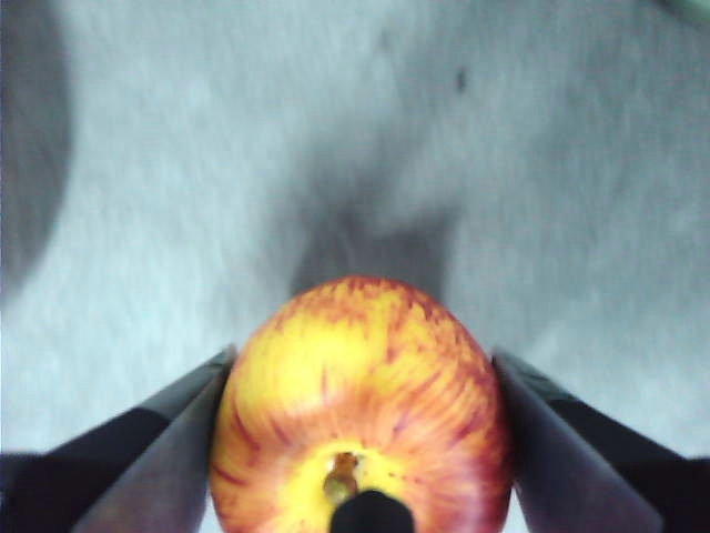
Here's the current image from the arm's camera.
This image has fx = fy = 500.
1. How long would a straight line from point column 217, row 311 to point column 141, row 243 be? Measure in cm.
Around 3.1 cm.
2. I'm checking: point column 217, row 311 further than 8 cm from the camera?
Yes.
3. Please estimate how far point column 546, row 339 lies from point column 6, row 341. Measure in cm.
Around 17.3 cm.
